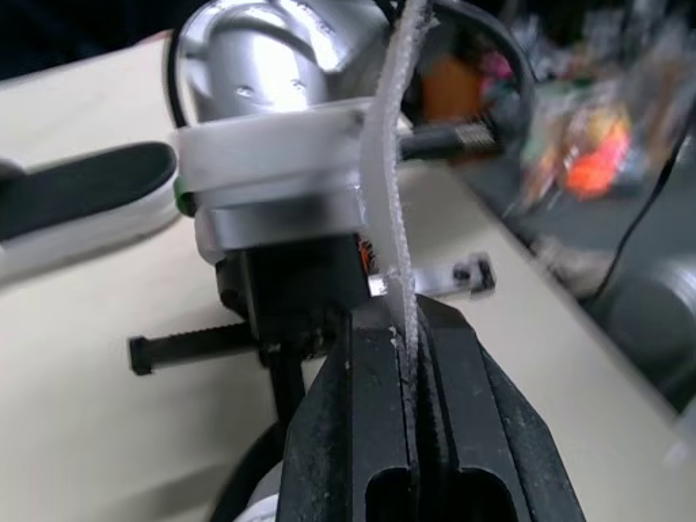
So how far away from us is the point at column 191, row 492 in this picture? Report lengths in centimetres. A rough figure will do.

19 centimetres

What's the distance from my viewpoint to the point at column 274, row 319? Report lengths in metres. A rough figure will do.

0.15 metres

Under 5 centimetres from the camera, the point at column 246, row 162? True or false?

false

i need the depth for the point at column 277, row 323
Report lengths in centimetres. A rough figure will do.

15 centimetres

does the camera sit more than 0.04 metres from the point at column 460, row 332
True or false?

true

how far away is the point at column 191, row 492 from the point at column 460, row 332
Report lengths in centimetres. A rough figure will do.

16 centimetres

